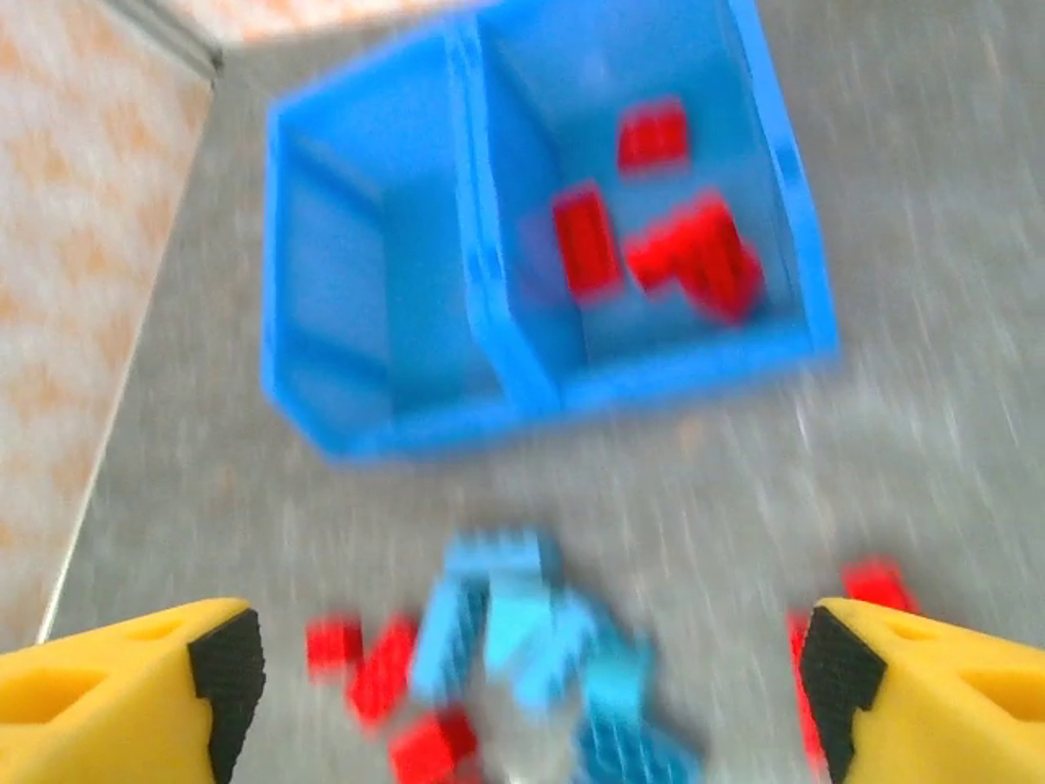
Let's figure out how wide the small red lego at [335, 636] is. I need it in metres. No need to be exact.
0.04 meters.

